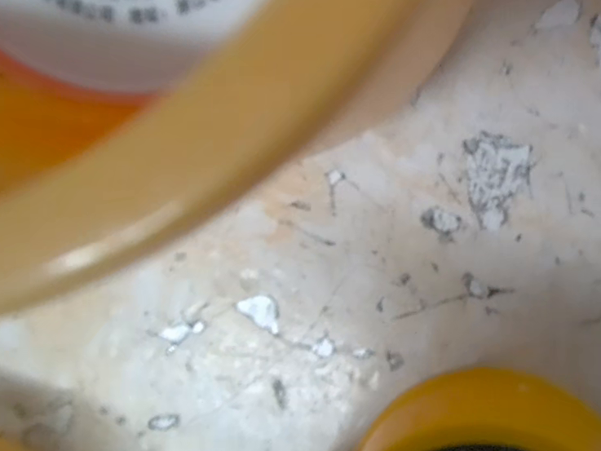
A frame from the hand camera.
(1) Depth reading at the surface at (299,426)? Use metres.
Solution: Around 0.104 m
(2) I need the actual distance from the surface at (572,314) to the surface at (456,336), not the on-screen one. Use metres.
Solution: Around 0.020 m
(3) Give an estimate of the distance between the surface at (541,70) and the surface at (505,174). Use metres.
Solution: Around 0.017 m
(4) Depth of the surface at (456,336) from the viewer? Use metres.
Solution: Around 0.092 m
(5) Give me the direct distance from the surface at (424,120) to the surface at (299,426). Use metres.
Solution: Around 0.056 m
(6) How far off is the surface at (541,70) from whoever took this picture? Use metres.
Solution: Around 0.083 m
